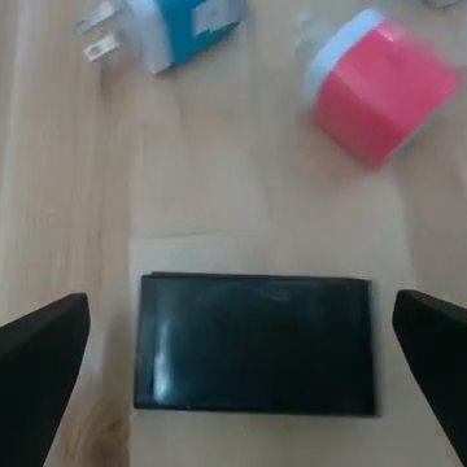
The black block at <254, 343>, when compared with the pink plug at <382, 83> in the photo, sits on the left.
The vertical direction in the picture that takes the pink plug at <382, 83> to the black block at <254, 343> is down.
